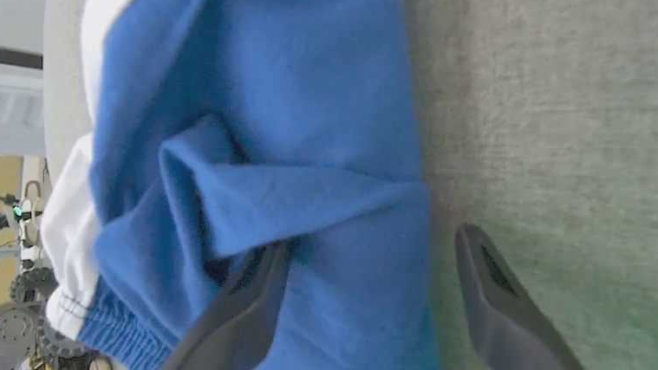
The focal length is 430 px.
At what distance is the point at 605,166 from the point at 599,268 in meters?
0.023

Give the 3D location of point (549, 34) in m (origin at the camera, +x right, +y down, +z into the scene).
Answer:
(0.047, -0.032, 0.087)

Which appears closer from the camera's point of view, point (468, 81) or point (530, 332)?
point (530, 332)

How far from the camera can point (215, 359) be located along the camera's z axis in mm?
71

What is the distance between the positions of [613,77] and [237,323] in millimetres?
86

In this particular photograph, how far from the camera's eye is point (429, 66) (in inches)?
4.35

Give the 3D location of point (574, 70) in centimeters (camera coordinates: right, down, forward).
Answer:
(5.1, -2.4, 8.5)

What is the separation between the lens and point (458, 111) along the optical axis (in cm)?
10.6

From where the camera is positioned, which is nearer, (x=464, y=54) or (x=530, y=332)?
(x=530, y=332)

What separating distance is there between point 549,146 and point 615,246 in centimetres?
2.6

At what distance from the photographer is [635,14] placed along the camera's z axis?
75 millimetres

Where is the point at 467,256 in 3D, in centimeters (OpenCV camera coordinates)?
(3.1, 1.6, 9.2)

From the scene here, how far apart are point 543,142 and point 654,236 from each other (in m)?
0.030

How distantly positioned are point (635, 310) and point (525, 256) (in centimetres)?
2.6

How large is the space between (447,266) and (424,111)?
43mm

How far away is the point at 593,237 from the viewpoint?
0.087 meters

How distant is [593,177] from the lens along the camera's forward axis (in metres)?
0.085

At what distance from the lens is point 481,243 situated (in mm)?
95

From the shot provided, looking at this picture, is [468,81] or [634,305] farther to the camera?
[468,81]

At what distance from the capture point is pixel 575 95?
8.5cm

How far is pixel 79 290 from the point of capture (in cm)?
15.4
